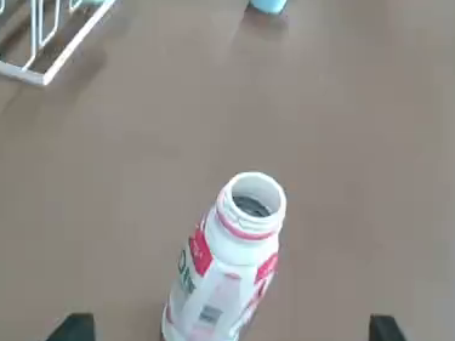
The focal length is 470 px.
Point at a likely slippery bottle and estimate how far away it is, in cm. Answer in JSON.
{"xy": [227, 262], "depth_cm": 28.2}
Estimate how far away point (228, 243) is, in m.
0.274
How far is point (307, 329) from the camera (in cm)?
44.0
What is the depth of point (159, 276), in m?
0.435
